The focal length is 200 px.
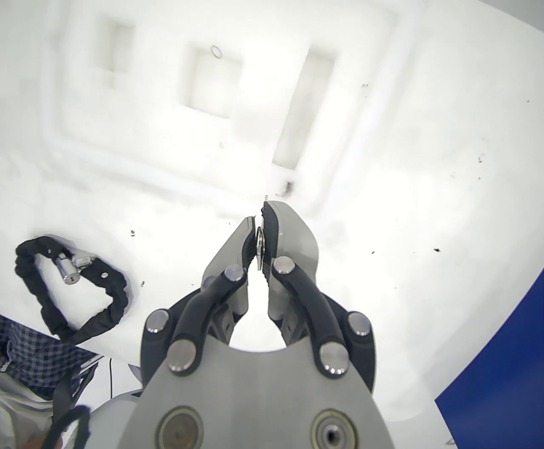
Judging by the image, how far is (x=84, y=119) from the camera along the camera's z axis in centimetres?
18.3

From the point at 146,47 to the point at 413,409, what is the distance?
2.161ft

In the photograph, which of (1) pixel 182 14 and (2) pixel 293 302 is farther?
(1) pixel 182 14

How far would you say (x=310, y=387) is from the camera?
0.170ft

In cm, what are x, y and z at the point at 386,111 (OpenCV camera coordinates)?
(11.3, -10.1, 18.7)

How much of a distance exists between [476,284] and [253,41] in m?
0.376

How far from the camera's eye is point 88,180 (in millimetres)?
242

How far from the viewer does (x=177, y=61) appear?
0.539 ft

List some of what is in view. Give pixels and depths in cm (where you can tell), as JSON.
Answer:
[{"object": "small metal key", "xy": [259, 242], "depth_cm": 11.5}, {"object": "foam tray", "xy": [222, 139], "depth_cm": 18.4}, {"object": "small ring", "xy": [216, 50]}, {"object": "checked cloth", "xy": [34, 353]}]

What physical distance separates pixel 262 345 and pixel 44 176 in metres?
0.387

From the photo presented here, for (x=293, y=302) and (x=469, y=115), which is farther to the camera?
(x=469, y=115)

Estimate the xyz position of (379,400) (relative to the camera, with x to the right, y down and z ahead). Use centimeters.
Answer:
(20.3, 33.3, 34.1)

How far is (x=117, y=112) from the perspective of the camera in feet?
0.593

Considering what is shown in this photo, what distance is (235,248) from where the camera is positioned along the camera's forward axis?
0.101m

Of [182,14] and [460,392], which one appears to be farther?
[460,392]

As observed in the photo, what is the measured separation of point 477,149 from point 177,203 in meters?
0.333

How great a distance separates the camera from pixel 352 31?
0.145m

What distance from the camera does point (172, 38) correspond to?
15.8 centimetres
